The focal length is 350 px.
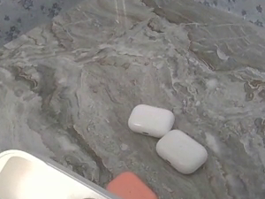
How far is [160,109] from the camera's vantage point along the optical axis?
48.2cm

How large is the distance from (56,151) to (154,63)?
22.5 centimetres

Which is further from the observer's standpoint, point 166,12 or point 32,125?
point 166,12

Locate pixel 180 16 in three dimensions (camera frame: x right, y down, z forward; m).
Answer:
(0.090, -0.158, 0.674)

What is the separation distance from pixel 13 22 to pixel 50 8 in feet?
0.324

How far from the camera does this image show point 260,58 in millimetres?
569

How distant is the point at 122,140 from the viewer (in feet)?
1.567

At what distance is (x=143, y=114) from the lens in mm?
480

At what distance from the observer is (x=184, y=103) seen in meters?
0.517

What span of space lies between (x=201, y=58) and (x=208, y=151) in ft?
0.608

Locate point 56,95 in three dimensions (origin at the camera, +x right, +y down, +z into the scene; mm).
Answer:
(-124, -7, 550)

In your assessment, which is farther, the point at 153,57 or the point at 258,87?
the point at 153,57

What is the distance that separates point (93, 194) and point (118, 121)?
1.294ft

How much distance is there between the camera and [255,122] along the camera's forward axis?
48.1cm

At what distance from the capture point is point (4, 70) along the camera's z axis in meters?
0.610

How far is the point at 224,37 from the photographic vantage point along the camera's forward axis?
617 millimetres

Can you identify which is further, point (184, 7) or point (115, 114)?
point (184, 7)
